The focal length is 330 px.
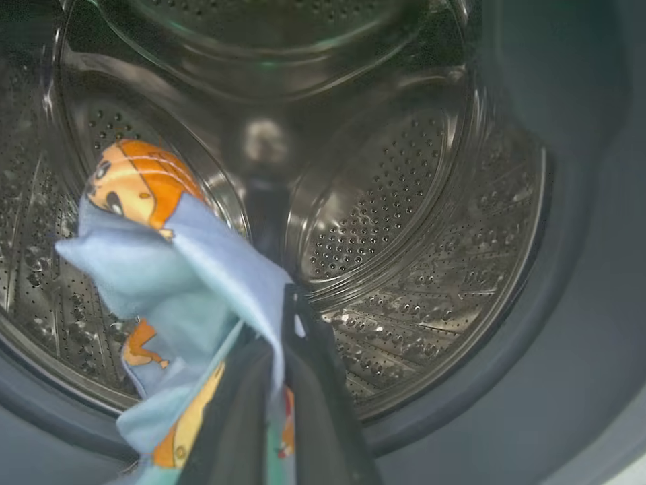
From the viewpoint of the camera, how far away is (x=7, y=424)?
0.166 m

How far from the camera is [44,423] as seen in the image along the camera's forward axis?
0.605 ft

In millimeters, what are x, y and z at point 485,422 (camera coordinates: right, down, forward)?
(71, 80, 153)

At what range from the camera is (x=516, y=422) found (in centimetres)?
14.0

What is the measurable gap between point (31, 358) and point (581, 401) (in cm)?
29.8

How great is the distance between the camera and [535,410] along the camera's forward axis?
0.135m

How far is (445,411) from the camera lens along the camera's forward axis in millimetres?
172

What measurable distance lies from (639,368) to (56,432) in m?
0.284

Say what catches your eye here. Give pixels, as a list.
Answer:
- drum (410, 203)

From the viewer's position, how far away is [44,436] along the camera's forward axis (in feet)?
0.587

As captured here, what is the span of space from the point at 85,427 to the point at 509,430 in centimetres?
24.4

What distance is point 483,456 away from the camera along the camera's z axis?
0.149m

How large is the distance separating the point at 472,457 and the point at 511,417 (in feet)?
0.093

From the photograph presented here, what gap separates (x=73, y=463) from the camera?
17.9 cm

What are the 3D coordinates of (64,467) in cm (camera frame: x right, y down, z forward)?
(-15.0, 13.2, 17.4)
